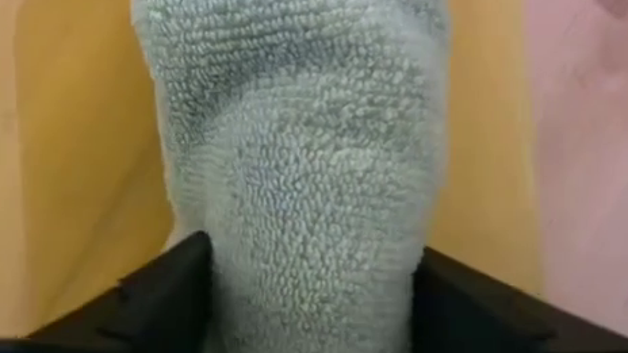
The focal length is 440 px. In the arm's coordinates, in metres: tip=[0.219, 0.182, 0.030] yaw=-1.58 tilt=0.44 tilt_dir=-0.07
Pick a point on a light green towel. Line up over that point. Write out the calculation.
Light green towel: at (298, 171)
Where the gripper would land: (299, 250)
Offset right in the image ~ -0.003 m
Offset up in the image ~ 0.018 m
Image right, in the arm's axes = (cos(yaw), sin(yaw)) = (cos(-1.58), sin(-1.58)) = (-0.009, -1.000)
Image up, in the arm's axes = (-sin(yaw), cos(yaw)) = (1.000, -0.009)
Move = offset right * image right + offset up * image up = -0.003 * (-0.009, -1.000) + 0.018 * (1.000, -0.009) = (0.018, 0.003) m
New position = tip + move = (0.219, 0.182) + (0.018, 0.003) = (0.237, 0.185) m
Distance to move = sqrt(0.018**2 + 0.003**2) = 0.018 m
Lined up to begin with (within 0.02 m)? 0.018 < 0.02, so yes
